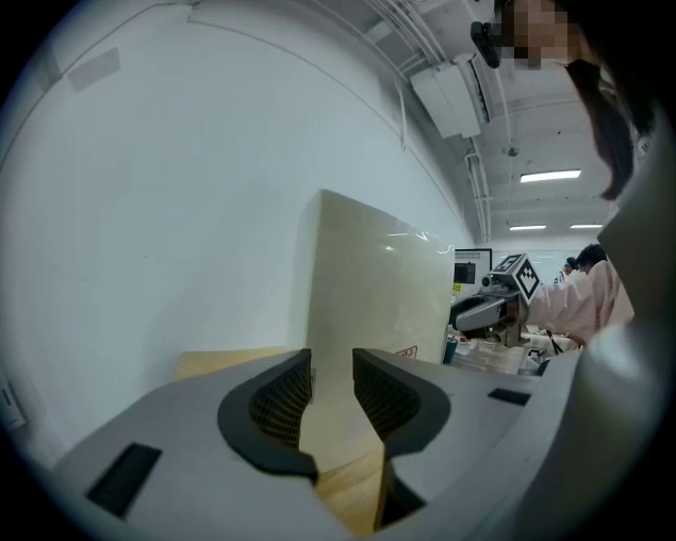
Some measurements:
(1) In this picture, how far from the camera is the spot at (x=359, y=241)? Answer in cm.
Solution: 13.3 cm.
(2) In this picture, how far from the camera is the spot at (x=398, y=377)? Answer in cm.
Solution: 6.5 cm.
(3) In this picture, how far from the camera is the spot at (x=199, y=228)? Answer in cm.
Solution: 34.3 cm.
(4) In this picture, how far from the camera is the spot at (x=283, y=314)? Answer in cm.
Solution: 50.4 cm.
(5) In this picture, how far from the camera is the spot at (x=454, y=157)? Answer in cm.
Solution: 240.0 cm.
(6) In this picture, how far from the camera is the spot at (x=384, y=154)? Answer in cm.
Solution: 90.3 cm.
